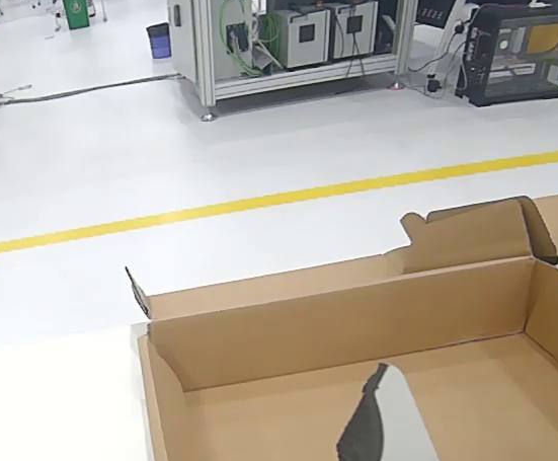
(1) what is distance of the spot at (460, 258) to the camera
Solution: 0.53 meters
(2) distance camera the spot at (78, 157)
Solution: 2.72 meters
(3) What's the distance to the spot at (124, 393) from the camera position?
Solution: 0.39 meters
(4) Can you estimate how far the spot at (526, 0) is from the spot at (531, 128)?
Solution: 0.86 meters
(5) the depth at the spot at (531, 128)?
Solution: 2.83 meters
(6) From this vantage point, how far off is the spot at (265, 102)?
Solution: 3.26 meters
